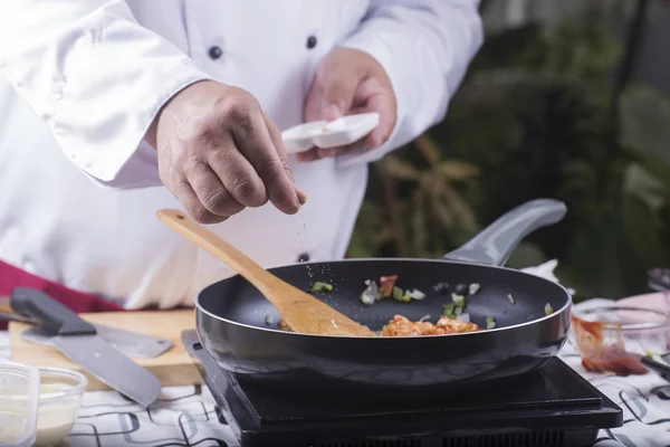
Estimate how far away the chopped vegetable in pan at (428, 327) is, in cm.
126.6
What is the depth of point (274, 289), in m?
1.29
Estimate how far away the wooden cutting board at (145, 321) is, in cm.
138.5
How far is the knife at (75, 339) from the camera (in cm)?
135.3
